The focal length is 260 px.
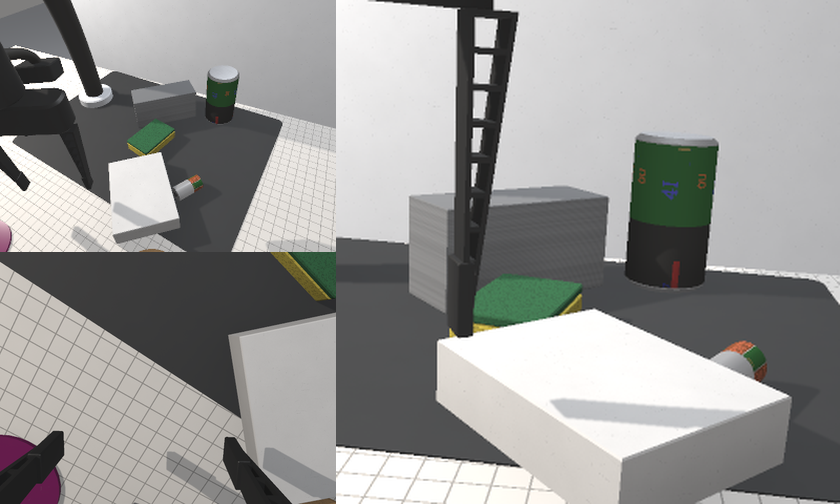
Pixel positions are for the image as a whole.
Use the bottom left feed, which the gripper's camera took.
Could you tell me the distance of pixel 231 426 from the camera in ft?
0.753

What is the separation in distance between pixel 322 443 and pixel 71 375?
20.4 centimetres

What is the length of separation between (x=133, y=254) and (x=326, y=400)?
17.9 cm

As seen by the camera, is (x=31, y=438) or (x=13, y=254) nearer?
(x=13, y=254)

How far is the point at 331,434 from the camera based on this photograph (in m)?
0.194

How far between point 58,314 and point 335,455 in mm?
240

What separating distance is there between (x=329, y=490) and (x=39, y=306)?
0.270 meters

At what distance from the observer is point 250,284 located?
205 millimetres

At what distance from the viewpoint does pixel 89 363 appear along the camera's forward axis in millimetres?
217

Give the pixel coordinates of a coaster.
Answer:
(39, 491)

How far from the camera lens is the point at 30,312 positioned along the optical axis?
0.208 metres

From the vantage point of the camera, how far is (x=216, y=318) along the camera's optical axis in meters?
0.210

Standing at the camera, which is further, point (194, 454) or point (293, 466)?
point (194, 454)

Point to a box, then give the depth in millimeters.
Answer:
[290, 403], 189 millimeters

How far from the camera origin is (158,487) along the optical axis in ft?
0.789

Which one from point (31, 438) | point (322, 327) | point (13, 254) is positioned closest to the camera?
point (322, 327)

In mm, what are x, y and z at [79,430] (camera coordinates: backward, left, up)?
(-228, 77, -46)

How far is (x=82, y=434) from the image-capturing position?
229 mm

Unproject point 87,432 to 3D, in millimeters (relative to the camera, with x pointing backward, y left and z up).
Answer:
(-229, 71, -48)
